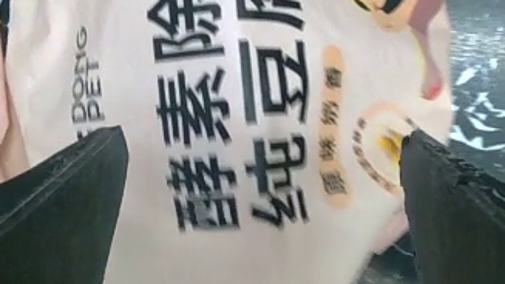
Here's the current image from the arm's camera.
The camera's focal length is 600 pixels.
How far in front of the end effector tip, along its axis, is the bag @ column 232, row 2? 0.056m
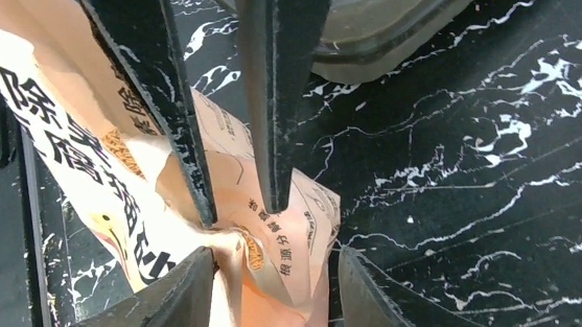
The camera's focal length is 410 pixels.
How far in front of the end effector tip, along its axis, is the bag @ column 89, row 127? 0.033m
